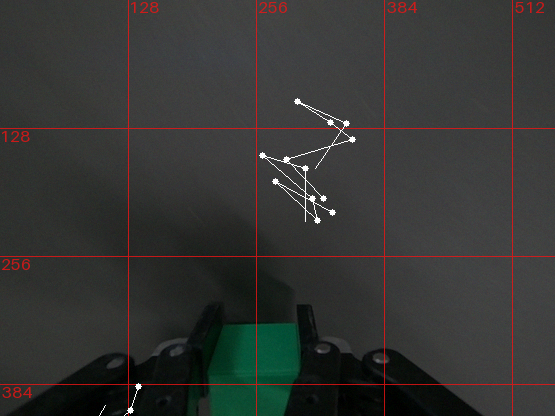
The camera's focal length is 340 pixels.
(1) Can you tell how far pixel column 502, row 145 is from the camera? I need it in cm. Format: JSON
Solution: {"result_cm": 14.5}
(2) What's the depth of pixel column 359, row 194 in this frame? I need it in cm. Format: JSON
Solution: {"result_cm": 14.7}
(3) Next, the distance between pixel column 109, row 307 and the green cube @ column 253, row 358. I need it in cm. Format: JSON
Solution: {"result_cm": 7.3}
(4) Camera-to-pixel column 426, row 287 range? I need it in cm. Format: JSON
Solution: {"result_cm": 16.0}
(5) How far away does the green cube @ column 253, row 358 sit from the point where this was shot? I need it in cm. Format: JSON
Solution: {"result_cm": 12.9}
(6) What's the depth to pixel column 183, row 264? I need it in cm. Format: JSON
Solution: {"result_cm": 15.1}
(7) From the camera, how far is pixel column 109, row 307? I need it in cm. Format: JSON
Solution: {"result_cm": 15.3}
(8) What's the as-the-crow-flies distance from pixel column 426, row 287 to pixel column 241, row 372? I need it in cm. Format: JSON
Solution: {"result_cm": 9.4}
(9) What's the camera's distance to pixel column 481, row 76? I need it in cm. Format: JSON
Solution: {"result_cm": 13.7}
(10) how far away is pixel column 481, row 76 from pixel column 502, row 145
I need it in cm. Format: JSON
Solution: {"result_cm": 3.1}
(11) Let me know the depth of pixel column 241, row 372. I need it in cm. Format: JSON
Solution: {"result_cm": 12.3}
